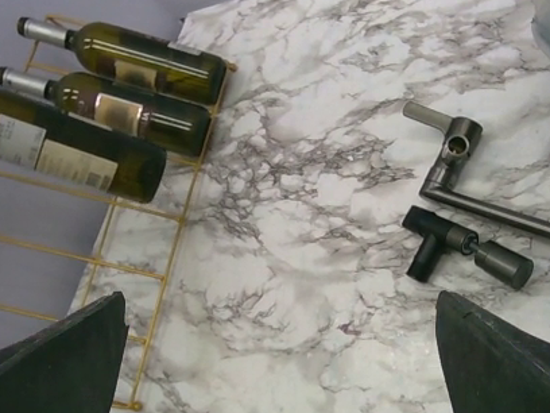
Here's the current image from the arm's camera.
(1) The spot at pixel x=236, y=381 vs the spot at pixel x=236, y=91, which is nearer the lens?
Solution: spot at pixel x=236, y=381
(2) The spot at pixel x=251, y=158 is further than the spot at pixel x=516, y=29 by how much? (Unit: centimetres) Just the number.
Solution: 18
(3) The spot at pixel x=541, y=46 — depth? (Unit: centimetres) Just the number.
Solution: 39
